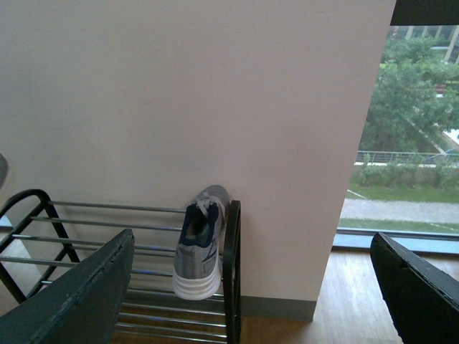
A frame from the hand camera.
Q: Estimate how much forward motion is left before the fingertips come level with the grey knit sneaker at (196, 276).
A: Roughly 0.239 m.
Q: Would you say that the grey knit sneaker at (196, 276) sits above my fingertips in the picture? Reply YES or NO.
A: NO.
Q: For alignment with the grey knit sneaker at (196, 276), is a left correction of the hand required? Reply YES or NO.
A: YES.
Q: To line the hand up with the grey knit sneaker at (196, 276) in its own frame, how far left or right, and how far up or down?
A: 0.061 m to the left and 0.300 m down.
